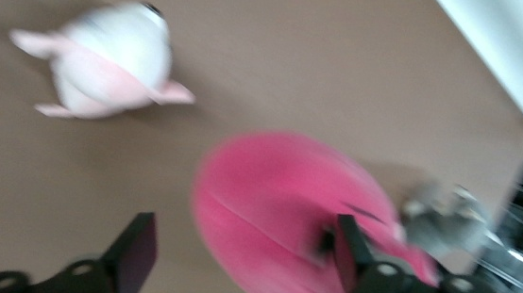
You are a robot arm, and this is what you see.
In the eye-in-hand camera, the up/down gap between the gripper's aim and the pink toy near (270, 189) is 2.0 cm up.
For the fingertips to be even with the pink toy near (270, 189), the arm must advance 1.1 cm.
The arm's lateral step to align the jaws with the pink toy near (270, 189) is 1.1 cm right.
